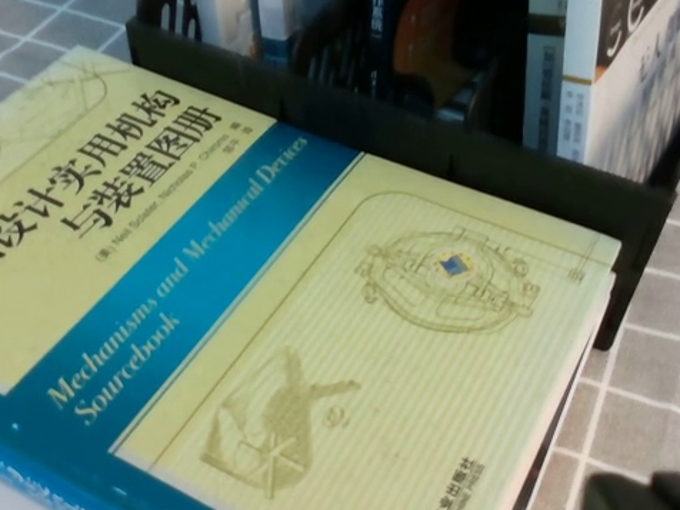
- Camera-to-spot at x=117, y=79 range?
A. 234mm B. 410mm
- B
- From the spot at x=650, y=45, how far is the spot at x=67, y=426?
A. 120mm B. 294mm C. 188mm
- B
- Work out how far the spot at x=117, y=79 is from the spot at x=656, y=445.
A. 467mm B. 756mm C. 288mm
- C
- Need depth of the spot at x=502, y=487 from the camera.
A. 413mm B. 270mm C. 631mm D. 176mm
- B
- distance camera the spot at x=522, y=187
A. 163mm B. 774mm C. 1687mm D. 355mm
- D
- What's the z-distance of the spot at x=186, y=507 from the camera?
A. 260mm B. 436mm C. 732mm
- A
